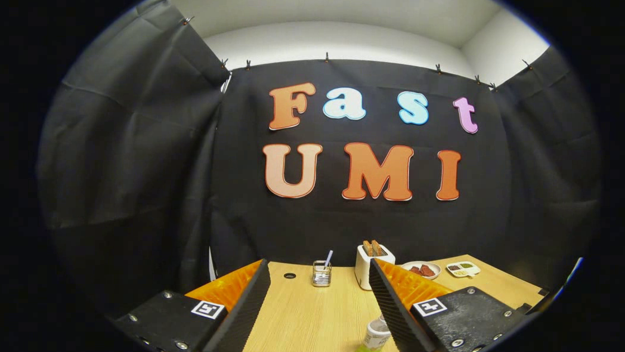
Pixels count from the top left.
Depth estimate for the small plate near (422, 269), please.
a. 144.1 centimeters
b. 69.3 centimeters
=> b
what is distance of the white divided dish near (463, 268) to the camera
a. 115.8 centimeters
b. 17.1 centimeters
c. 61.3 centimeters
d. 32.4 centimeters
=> c
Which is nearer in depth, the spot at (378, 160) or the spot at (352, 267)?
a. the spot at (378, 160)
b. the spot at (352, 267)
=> b
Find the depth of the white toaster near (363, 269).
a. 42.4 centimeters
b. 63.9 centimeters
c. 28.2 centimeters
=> b
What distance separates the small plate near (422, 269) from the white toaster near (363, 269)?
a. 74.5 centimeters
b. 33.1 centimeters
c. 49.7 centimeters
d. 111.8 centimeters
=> b
